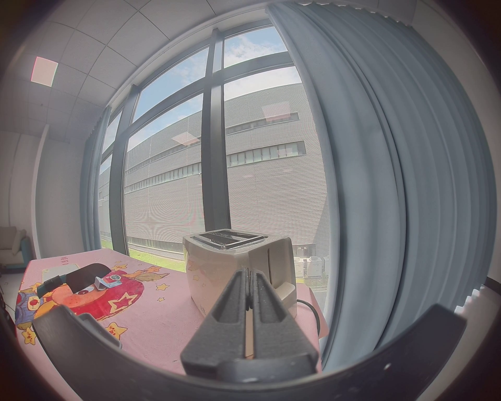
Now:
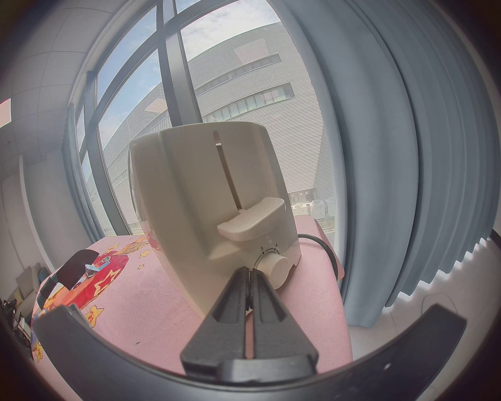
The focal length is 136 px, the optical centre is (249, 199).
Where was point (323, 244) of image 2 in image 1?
[312, 308]
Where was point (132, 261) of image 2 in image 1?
[149, 290]
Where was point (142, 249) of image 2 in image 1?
[157, 282]
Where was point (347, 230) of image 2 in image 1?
[336, 294]
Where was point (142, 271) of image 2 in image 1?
[162, 303]
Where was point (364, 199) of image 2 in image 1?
[352, 271]
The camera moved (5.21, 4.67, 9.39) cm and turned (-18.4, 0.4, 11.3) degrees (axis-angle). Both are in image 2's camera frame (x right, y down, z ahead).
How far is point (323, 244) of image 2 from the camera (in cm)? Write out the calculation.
Same point in image 1: (312, 308)
Lens distortion: too large to triangulate
Depth ~ 15.2 cm
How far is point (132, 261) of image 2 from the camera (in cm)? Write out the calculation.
Same point in image 1: (149, 290)
Lens distortion: too large to triangulate
Depth ~ 24.8 cm
